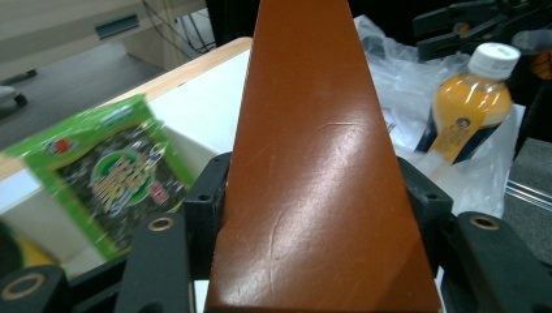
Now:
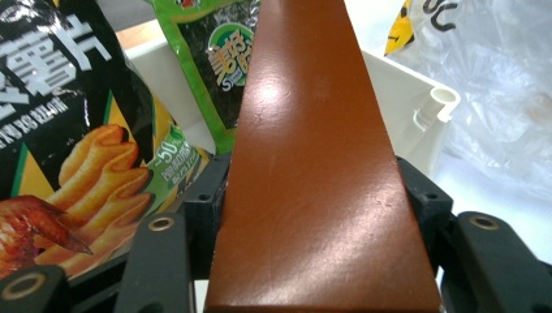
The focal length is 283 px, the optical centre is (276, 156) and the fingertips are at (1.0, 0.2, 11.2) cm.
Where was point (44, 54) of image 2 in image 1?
out of view
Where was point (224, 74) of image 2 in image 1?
[112, 200]
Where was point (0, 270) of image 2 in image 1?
out of view
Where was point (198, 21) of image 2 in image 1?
[79, 160]
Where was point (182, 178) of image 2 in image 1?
out of view
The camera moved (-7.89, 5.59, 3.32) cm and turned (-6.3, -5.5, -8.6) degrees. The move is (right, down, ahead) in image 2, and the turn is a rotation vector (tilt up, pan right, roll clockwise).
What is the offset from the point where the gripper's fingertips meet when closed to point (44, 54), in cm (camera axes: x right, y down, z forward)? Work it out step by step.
Same point in image 1: out of view, so can't triangulate
Depth ≈ 12.7 cm
Right of the camera = (x − centre x) × depth / focal length = (44 − 276) × 12.7 / 283 = -10.4 cm
Down from the camera = (y − centre y) × depth / focal length = (54 − 156) × 12.7 / 283 = -4.6 cm
From the fingertips = (right, down, depth) − fingertips = (-10.4, -4.6, 12.7) − (1.0, 0.2, 11.2) = (-11.4, -4.8, 1.5) cm
Between the fingers? no
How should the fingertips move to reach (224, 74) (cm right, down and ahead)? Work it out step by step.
Same point in image 1: (112, 200)
Lens distortion: small
Without the rotation = (112, 200) rotated by (6.3, 5.5, 8.6) degrees = (145, 146)
Disparity in x = 145 − 224 = -79 px
Pixels from centre = 145 − 276 = -131 px
Depth = (focal length × move right − pixels from centre × move ahead) / disparity = (283 × (-7.89) − (-131) × 3.32) / (-79) = (-2232.87 − (-434.92)) / (-79) = -1797.95 / (-79) = 22.8 cm
Right of the camera = (x − centre x) × depth / focal length = (224 − 276) × 22.8 / 283 = -4.2 cm
Down from the camera = (y − centre y) × depth / focal length = (74 − 156) × 22.8 / 283 = -6.6 cm
From the fingertips = (right, down, depth) − fingertips = (-4.2, -6.6, 22.8) − (1.0, 0.2, 11.2) = (-5.2, -6.8, 11.6) cm
Between the fingers? no
